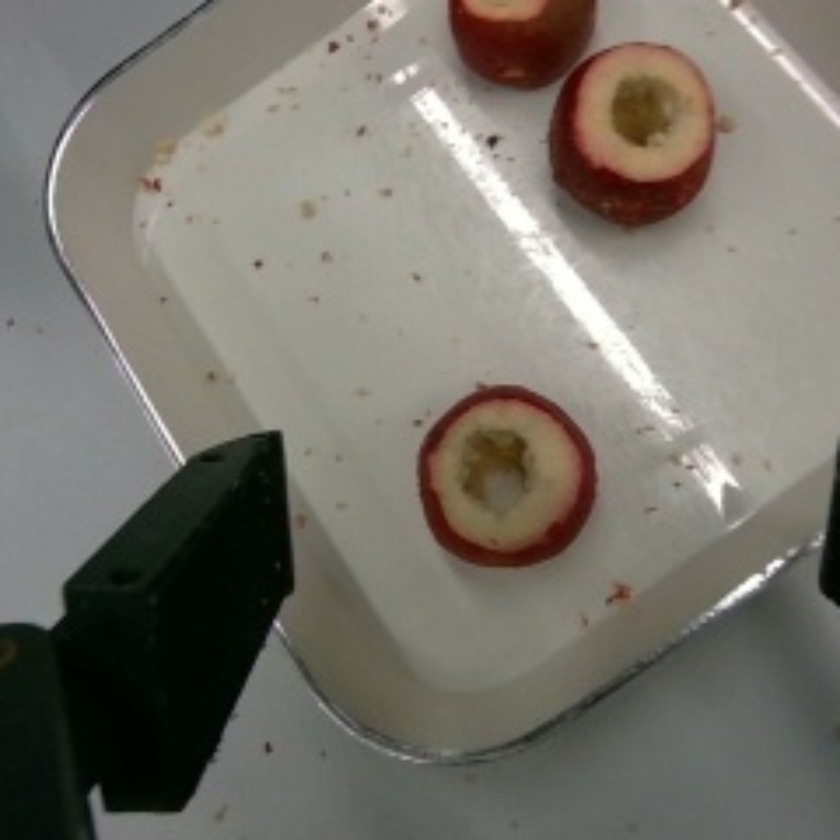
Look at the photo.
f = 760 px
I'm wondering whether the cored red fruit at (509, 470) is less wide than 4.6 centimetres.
Yes
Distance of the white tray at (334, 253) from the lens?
15.6 centimetres
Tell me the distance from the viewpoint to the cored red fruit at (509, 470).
12.8 centimetres
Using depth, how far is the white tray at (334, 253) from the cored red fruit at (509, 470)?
6.2 centimetres
